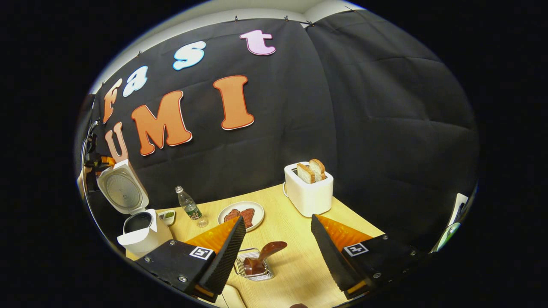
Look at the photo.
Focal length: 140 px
Nearer to camera: the point at (305,71), or the point at (203,69)? Answer in a sentence.
=> Of the point at (203,69) and the point at (305,71), the one nearer the lens is the point at (203,69).
How far does the camera sit from the point at (352,88) in cm? Round it. Use a full sentence.
=> The camera's distance to the point at (352,88) comes out to 54 centimeters.
how far away is the point at (238,166) from the point at (305,71)
(in cm) Round it. Answer in a sentence.
=> The 3D distance between the point at (305,71) and the point at (238,166) comes to 70 centimeters.
What depth would a depth sensor at the camera report for the point at (167,124) in cm? Round it. Tell me briefly.
=> The point at (167,124) sits 49 centimeters from the camera.
what is distance of the point at (238,166) to the camera
(in cm) Round it. Answer in a sentence.
=> In this image, the depth of the point at (238,166) is roughly 67 centimeters.
What is the distance between the camera and the point at (232,182) in cm? Round it. Answer in a sentence.
=> The range from the camera to the point at (232,182) is 69 centimeters.
depth of the point at (264,72)
(in cm) Round it. Answer in a sentence.
=> The range from the camera to the point at (264,72) is 57 centimeters.
I'd like to know the distance between the point at (264,72) and the point at (167,124). (in cm) Round it. Answer in a sentence.
=> The point at (264,72) and the point at (167,124) are 56 centimeters apart.
